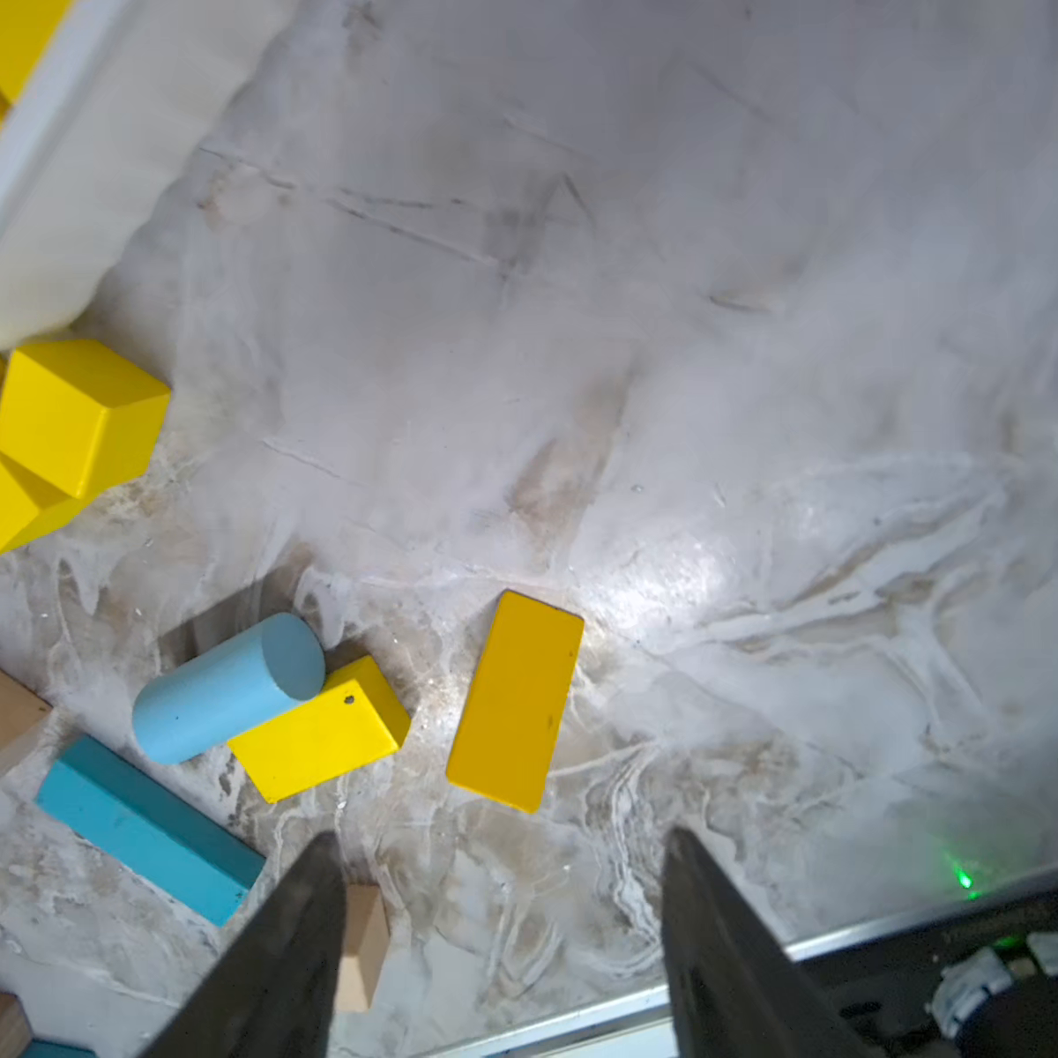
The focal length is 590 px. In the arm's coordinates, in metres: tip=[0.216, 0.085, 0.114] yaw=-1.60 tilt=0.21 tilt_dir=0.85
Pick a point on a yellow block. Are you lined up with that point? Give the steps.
Yellow block: pixel (519, 689)
Going straight down, the gripper lands at: (560, 581)
Offset right in the image ≈ -0.009 m
Offset up in the image ≈ -0.025 m
Image right, in the arm's axes = (cos(yaw), sin(yaw)) = (cos(-1.60), sin(-1.60)) = (-0.029, -1.000)
Image up, in the arm's axes = (-sin(yaw), cos(yaw)) = (1.000, -0.029)
Move = offset right * image right + offset up * image up = -0.009 * (-0.029, -1.000) + (-0.025) * (1.000, -0.029) = (-0.025, 0.010) m
New position = tip + move = (0.216, 0.085) + (-0.025, 0.010) = (0.191, 0.095) m
Distance to move = sqrt((-0.025)^2 + 0.010^2) = 0.027 m
Lined up (within 0.02 m)? 0.027 >= 0.02, so no
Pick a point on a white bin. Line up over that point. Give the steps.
White bin: pixel (101, 90)
Going straight down, the gripper lands at: (560, 581)
Offset right in the image ≈ -0.089 m
Offset up in the image ≈ 0.116 m
Image right, in the arm's axes = (cos(yaw), sin(yaw)) = (cos(-1.60), sin(-1.60)) = (-0.029, -1.000)
Image up, in the arm's axes = (-sin(yaw), cos(yaw)) = (1.000, -0.029)
Move = offset right * image right + offset up * image up = -0.089 * (-0.029, -1.000) + 0.116 * (1.000, -0.029) = (0.119, 0.086) m
New position = tip + move = (0.216, 0.085) + (0.119, 0.086) = (0.335, 0.171) m
Distance to move = sqrt(0.119^2 + 0.086^2) = 0.147 m
Already lined up (within 0.02 m)? 0.147 >= 0.02, so no
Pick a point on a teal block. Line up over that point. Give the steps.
Teal block: pixel (96, 795)
Going straight down, the gripper lands at: (560, 581)
Offset right in the image ≈ -0.176 m
Offset up in the image ≈ -0.091 m
Image right, in the arm's axes = (cos(yaw), sin(yaw)) = (cos(-1.60), sin(-1.60)) = (-0.029, -1.000)
Image up, in the arm's axes = (-sin(yaw), cos(yaw)) = (1.000, -0.029)
Move = offset right * image right + offset up * image up = -0.176 * (-0.029, -1.000) + (-0.091) * (1.000, -0.029) = (-0.086, 0.179) m
New position = tip + move = (0.216, 0.085) + (-0.086, 0.179) = (0.130, 0.264) m
Distance to move = sqrt((-0.086)^2 + 0.179^2) = 0.199 m
Already lined up (within 0.02 m)? 0.199 >= 0.02, so no
